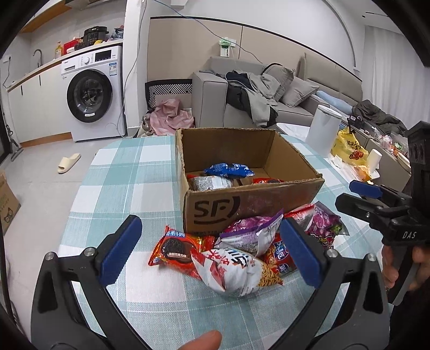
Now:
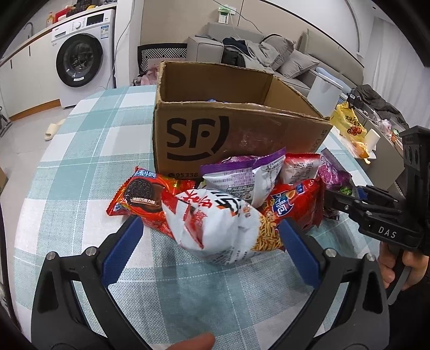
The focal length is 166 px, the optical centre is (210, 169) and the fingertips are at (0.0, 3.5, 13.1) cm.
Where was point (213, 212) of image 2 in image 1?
[230, 268]
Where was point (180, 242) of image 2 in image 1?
[208, 285]
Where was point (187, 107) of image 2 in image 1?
[209, 194]
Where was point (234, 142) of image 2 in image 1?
[243, 209]
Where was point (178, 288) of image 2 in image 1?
[205, 314]
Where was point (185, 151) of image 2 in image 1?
[207, 219]
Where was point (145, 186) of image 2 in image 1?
[177, 244]
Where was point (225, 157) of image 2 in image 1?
[237, 220]
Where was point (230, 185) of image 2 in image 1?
[241, 244]
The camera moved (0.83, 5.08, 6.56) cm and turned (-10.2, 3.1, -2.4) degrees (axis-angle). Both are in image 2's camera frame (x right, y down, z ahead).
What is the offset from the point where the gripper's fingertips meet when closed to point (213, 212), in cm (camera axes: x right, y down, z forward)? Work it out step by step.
Match in image 1: (230, 268)
Lens distortion: too large to triangulate
Depth by eye: about 11.7 cm
Right of the camera = (x - centre x) * depth / focal length = (213 - 210) * 11.7 / 166 = 0.2 cm
Down from the camera = (y - centre y) * depth / focal length = (212 - 169) * 11.7 / 166 = 3.0 cm
Offset = (right, down, depth) - fingertips = (0.2, 3.0, 11.7) - (0.0, 3.5, 13.1) = (0.2, -0.5, -1.4) cm
Is that point where the fingertips would close? yes
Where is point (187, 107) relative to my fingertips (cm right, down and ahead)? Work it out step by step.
Match in image 1: (209, 194)
Lens distortion: small
With the camera's turn undone = (209, 194) rotated by (10.2, -3.1, 2.4) degrees = (200, 164)
Shift in y = 164 - 107 = 57 px
Pixels from centre = 164 - 169 = -5 px
Depth = (focal length * move down - pixels from centre * move ahead) / shift = (166 * 5.08 - (-5) * 6.56) / 57 = (843.28 - (-32.8)) / 57 = 876.08 / 57 = 15.4 cm
Right of the camera: about -2.2 cm
Down from the camera: about -6.0 cm
Offset = (right, down, depth) - fingertips = (-2.2, -6.0, 15.4) - (0.0, 3.5, 13.1) = (-2.2, -9.5, 2.3) cm
Is that point where the fingertips would close? no
